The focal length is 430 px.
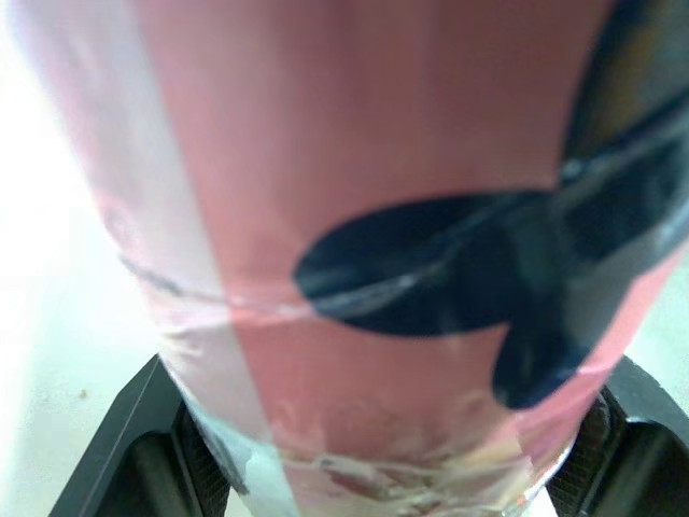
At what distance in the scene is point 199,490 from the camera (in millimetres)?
68

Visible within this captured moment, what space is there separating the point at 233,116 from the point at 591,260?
0.054m

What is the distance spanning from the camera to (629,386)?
0.064 m

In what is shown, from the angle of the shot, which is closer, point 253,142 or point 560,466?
point 253,142

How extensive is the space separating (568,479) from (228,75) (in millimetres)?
78

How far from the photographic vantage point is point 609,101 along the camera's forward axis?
54mm

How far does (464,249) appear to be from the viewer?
5.0cm

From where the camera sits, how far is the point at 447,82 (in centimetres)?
4.3

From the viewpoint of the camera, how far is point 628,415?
2.36 inches

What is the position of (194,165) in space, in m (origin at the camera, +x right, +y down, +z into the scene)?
(-0.017, -0.011, 0.048)

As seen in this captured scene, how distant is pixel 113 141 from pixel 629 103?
66mm

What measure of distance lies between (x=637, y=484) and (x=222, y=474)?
0.064 metres

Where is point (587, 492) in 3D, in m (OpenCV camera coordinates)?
(0.038, 0.037, 0.066)

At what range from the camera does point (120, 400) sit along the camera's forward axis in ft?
0.215

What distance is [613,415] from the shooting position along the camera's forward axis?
0.062 metres

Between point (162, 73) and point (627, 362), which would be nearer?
point (162, 73)

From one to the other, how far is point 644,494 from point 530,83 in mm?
60

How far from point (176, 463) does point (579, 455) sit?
0.063 meters

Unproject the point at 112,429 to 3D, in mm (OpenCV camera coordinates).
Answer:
(-34, 25, 62)

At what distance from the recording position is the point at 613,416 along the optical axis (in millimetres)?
62
